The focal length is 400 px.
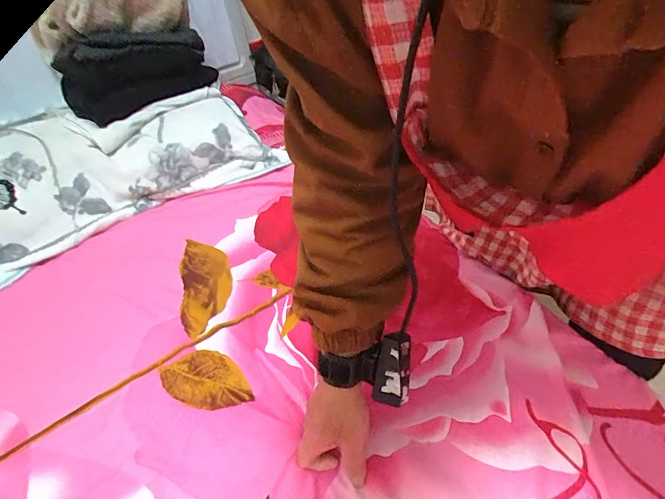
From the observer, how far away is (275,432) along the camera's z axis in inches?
19.24

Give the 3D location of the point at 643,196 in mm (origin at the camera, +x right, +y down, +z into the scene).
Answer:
(181, -31, 233)

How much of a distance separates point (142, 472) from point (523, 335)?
1.683 ft

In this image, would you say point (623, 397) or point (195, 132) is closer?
point (623, 397)

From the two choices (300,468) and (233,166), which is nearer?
(300,468)

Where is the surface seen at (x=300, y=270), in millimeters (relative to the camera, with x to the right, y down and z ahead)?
(-32, 22, 402)

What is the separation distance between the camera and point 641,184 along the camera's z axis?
230 mm

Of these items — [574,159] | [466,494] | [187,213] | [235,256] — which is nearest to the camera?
[574,159]

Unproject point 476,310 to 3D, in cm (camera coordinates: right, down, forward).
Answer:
(20.9, 8.9, 58.0)

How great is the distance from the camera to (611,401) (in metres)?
0.50

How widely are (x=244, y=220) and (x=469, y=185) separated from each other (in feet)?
1.53

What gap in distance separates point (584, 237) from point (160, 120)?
2.500 feet

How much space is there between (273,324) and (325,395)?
0.16 meters

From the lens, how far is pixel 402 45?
0.792 feet

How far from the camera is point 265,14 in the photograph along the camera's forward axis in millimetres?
258

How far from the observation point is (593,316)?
22.17 inches

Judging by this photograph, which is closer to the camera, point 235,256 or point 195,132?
point 235,256

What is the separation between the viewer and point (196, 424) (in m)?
0.50

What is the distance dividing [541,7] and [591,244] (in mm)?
168

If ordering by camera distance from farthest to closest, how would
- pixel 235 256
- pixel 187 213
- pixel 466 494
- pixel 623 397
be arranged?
pixel 187 213
pixel 235 256
pixel 623 397
pixel 466 494

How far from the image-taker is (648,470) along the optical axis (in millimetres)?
440

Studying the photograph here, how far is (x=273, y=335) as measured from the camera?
1.875 feet

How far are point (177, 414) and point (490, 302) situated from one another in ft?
1.50
